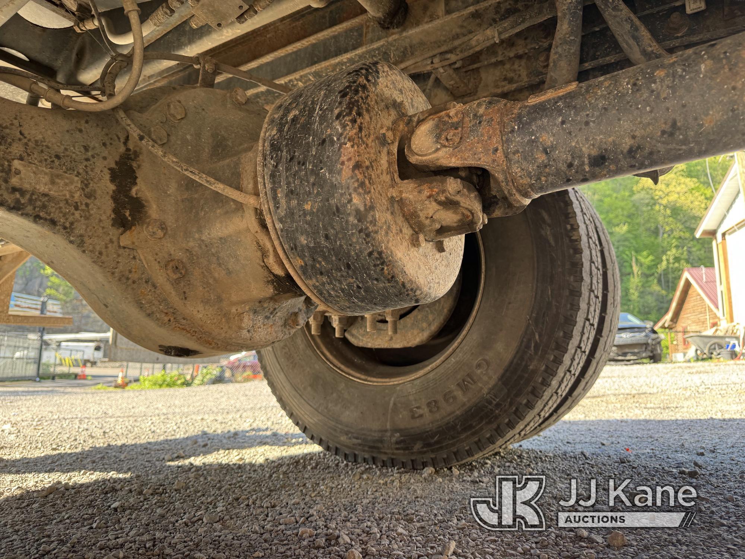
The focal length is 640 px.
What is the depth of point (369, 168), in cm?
116.3
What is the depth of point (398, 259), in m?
1.18
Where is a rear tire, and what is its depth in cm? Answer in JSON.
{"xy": [474, 354], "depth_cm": 145.6}
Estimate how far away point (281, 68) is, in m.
1.45
